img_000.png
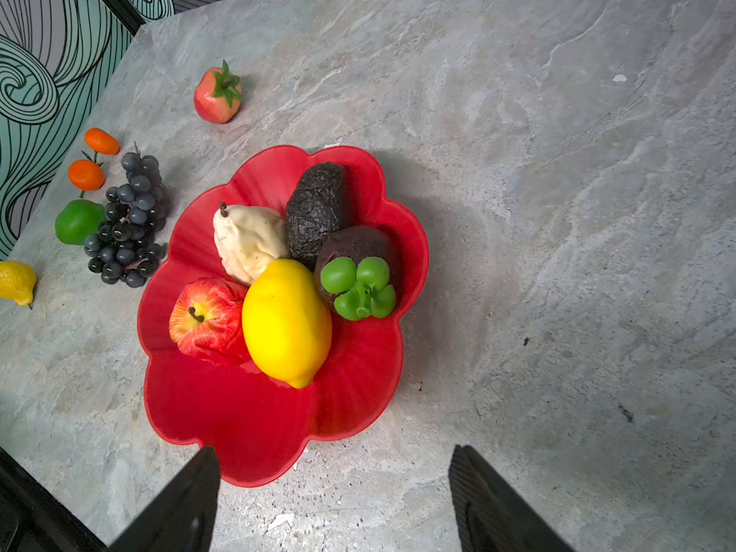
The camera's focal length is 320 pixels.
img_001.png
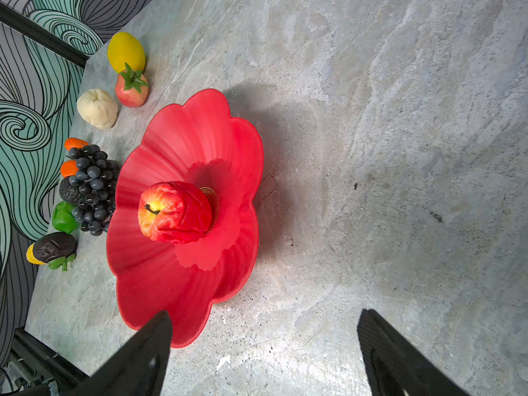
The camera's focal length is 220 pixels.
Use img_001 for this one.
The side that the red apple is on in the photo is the left.
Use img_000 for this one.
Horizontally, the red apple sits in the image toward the left.
